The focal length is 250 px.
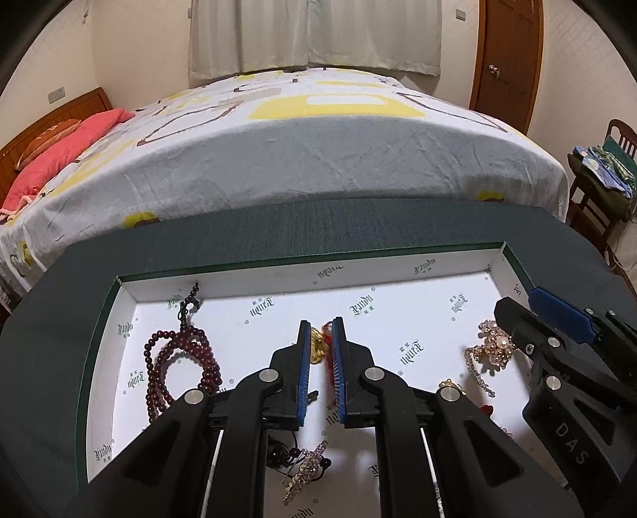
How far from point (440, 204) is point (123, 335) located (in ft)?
1.263

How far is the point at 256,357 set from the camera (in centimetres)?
14.8

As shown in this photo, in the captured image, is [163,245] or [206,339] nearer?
[206,339]

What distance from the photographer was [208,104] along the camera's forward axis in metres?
0.511

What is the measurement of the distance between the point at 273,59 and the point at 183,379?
5.459ft

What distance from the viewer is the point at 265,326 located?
0.163m

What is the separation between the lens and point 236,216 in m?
0.287

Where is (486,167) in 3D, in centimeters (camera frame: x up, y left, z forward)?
(15.4, -25.7, 29.4)

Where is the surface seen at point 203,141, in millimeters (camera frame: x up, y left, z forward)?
(167, 157, 267)

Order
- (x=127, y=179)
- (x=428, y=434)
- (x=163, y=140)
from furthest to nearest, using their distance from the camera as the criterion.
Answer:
(x=163, y=140) > (x=127, y=179) > (x=428, y=434)

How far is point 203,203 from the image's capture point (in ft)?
0.998

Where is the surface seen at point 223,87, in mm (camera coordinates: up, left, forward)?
(827, 452, 834)

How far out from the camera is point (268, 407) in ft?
0.219

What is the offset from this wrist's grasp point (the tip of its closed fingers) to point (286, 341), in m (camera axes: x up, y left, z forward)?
(-0.015, 0.023, 0.026)

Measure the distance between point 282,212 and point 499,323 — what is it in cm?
25.2

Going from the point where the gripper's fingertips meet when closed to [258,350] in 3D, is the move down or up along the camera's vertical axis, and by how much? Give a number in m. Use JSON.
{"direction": "down", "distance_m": 0.021}

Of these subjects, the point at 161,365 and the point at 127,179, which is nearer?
the point at 161,365

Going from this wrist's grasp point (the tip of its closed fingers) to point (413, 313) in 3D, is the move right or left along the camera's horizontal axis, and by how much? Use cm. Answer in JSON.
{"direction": "right", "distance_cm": 6.7}

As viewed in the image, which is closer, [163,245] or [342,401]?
[342,401]

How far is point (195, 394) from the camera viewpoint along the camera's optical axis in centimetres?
6.4

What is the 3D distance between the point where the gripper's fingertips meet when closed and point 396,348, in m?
0.057

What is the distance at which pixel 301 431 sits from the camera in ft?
0.383

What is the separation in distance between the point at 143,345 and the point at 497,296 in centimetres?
29.6

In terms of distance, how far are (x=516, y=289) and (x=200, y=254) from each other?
11.85 inches

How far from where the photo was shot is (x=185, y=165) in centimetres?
27.9

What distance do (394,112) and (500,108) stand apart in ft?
6.842

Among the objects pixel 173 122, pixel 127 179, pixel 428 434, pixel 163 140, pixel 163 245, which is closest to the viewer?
pixel 428 434
